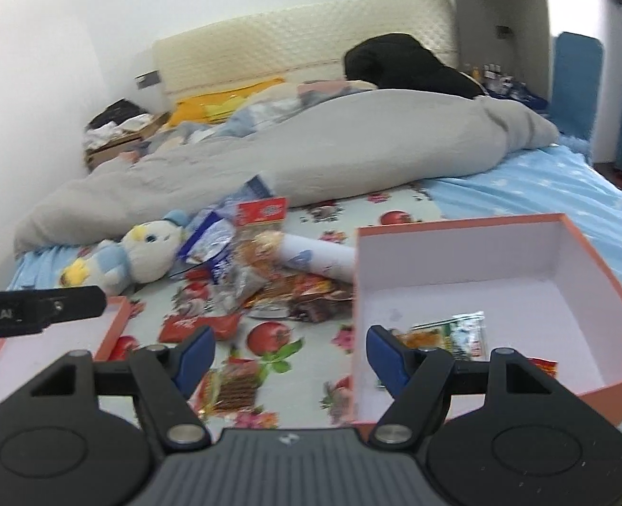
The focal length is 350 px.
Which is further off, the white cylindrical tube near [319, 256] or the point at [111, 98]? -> The point at [111, 98]
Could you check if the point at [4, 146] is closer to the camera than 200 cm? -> Yes
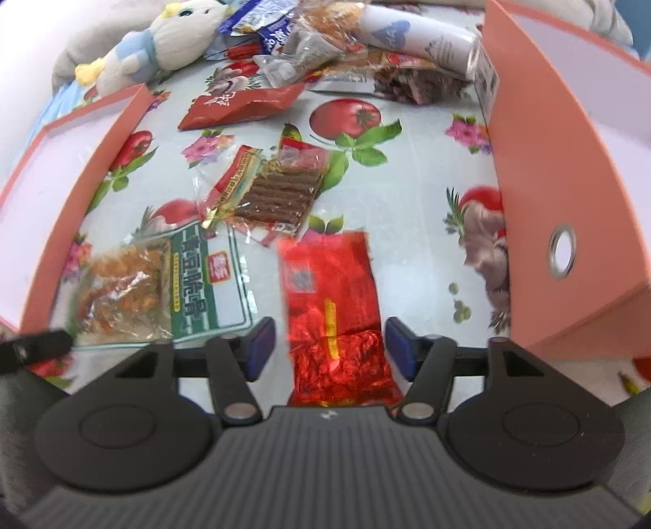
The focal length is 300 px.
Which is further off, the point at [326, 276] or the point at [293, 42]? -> The point at [293, 42]
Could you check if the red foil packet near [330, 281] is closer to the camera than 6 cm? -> No
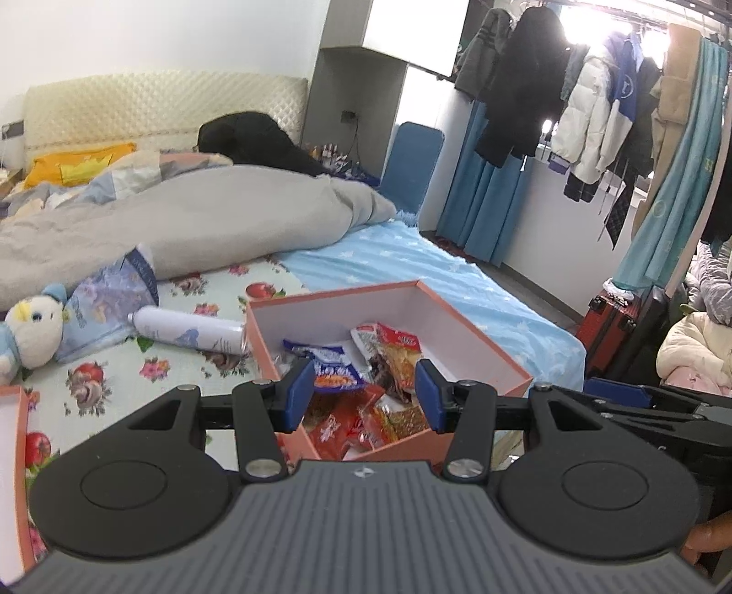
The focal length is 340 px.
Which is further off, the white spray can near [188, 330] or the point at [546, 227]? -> The point at [546, 227]
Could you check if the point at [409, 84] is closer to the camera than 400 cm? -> Yes
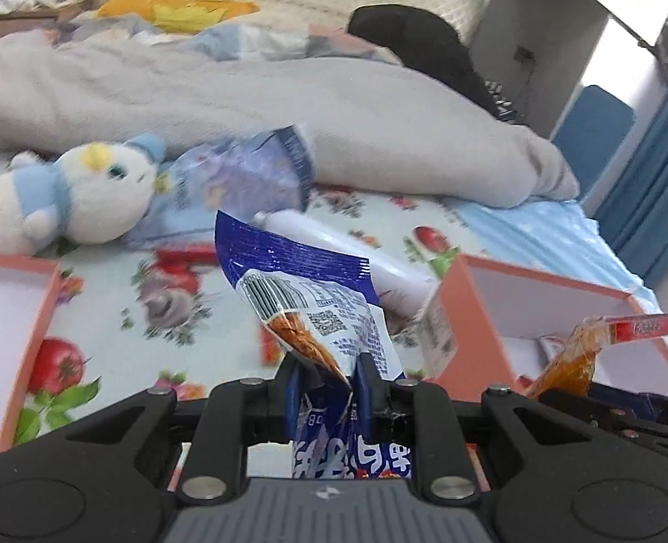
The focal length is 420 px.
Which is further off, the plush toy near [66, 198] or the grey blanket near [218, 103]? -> The grey blanket
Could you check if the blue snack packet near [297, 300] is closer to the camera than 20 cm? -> Yes
